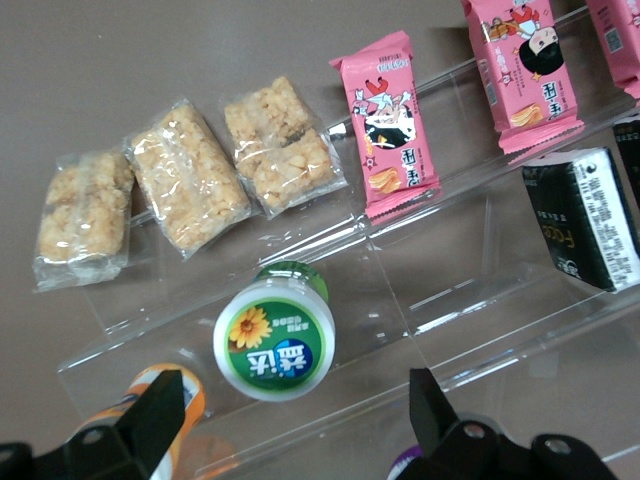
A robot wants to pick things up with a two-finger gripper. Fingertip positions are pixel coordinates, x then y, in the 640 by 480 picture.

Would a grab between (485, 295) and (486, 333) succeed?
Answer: No

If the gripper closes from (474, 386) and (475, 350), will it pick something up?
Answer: Yes

